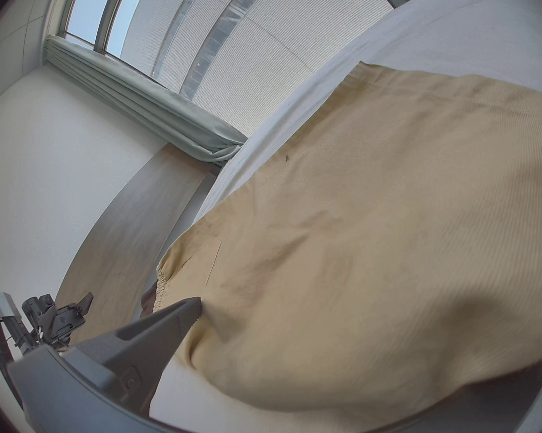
The point at (374, 144) is at a depth of 0.089m.
Looking through the camera, the point at (155, 192) is about 0.926m away.
Relative to the camera, the point at (286, 223) sits at a depth of 0.103m.
Of the point at (282, 160) and the point at (176, 82), the one in front from the camera's view is the point at (282, 160).
